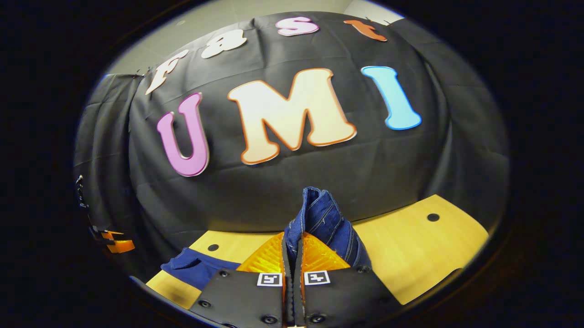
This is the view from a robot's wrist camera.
**Guess how far the spot at (216, 255) is from the lens. A rough figure will do. Answer in a sentence.**
It's roughly 406 millimeters from the lens.

**how far behind the spot at (410, 154), depth-wise, is the spot at (206, 202)? A rough figure will do. Tell me briefly.**
99 millimeters.

**How far does the spot at (383, 256) sit from the spot at (410, 154)? A rough figure will do. Tell me briefly.**
approx 394 millimeters

**The spot at (383, 256) — depth? A rough figure will do. Answer in a sentence.**
It's about 271 millimeters away.

**Between the spot at (206, 202) and the spot at (333, 73), how far is it? A rough figure will do. Tell me briefly.**
About 704 millimeters apart.

**I need the actual distance from the spot at (216, 255) to the spot at (257, 200), not the on-screen one. A rough figure will do. Answer in a sentence.**
They're about 319 millimeters apart.

**Depth to the spot at (333, 73), please. A rough figure will do. Tell me briefly.**
369 millimeters or so.

